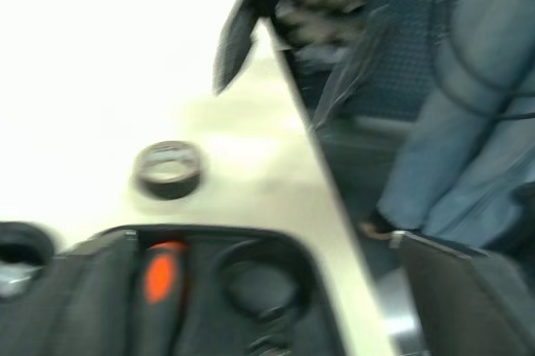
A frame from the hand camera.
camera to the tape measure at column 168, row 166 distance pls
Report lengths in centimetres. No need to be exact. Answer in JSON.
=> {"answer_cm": 31}
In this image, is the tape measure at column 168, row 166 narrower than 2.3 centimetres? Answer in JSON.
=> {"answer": false}
